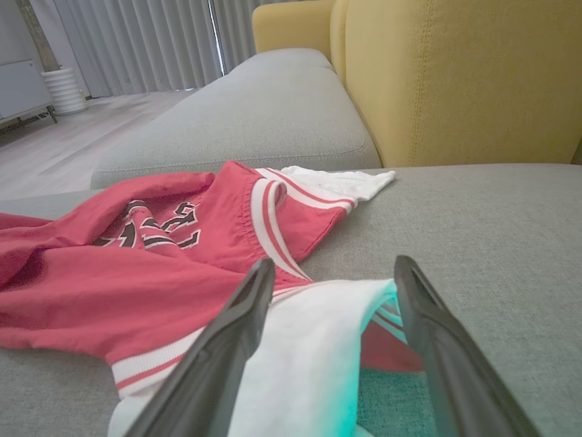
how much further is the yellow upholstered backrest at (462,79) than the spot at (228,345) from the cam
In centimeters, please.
32.5

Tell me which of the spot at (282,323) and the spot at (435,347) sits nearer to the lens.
spot at (435,347)

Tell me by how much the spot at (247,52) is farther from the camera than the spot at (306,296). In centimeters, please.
322.6

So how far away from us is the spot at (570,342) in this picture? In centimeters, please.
13.3

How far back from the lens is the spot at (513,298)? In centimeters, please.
16.0

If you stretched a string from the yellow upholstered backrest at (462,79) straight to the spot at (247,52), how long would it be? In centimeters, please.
340.6

